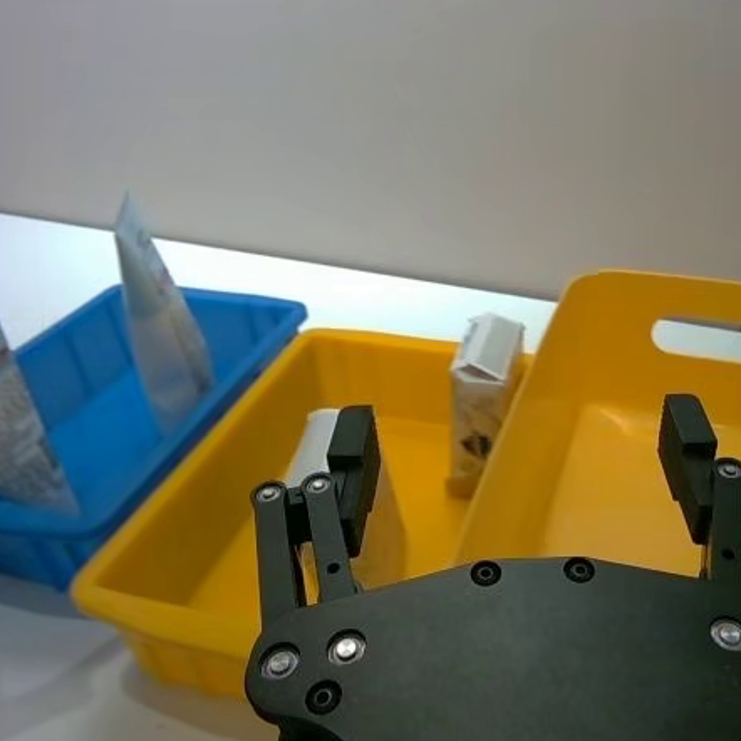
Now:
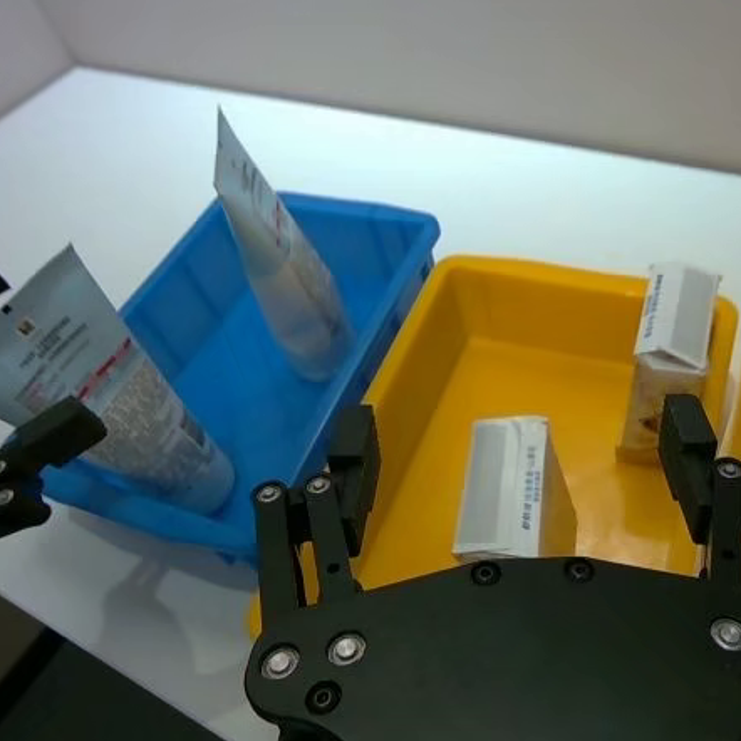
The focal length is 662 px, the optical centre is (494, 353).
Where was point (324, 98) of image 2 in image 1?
[221, 240]
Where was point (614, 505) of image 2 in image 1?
[442, 529]
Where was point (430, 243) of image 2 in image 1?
[297, 321]
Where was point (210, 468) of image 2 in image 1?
[58, 496]
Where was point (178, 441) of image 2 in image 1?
[32, 457]
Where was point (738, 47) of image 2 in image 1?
[550, 198]
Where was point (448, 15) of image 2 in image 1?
[331, 172]
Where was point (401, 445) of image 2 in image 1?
[251, 480]
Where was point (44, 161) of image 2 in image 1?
out of view
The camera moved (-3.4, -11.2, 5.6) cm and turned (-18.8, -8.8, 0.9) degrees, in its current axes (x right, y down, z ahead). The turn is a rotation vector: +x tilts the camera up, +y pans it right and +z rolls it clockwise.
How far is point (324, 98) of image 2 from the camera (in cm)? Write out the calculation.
Match in image 1: (221, 240)
Lens distortion: small
With the camera's turn undone = (221, 240) rotated by (18.8, 8.8, -0.9) degrees = (307, 11)
Parallax in y = 11 - 98 = -87 px
Pixels from centre = 11 - 353 = -342 px
Depth = (focal length × move down - pixels from centre × move ahead) / parallax = (662 × (-11.2) - (-342) × 5.6) / (-87) = (-7414.4 - (-1915.2)) / (-87) = -5499.2 / (-87) = 63.2 cm
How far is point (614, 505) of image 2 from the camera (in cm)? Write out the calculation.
Match in image 1: (442, 529)
Lens distortion: small
With the camera's turn undone = (442, 529) rotated by (18.8, 8.8, -0.9) degrees = (546, 307)
Parallax in y = 307 - 505 = -198 px
Pixels from centre = 307 - 353 = -46 px
Depth = (focal length × move down - pixels from centre × move ahead) / parallax = (662 × (-11.2) - (-46) × 5.6) / (-198) = (-7414.4 - (-257.6)) / (-198) = -7156.8 / (-198) = 36.1 cm
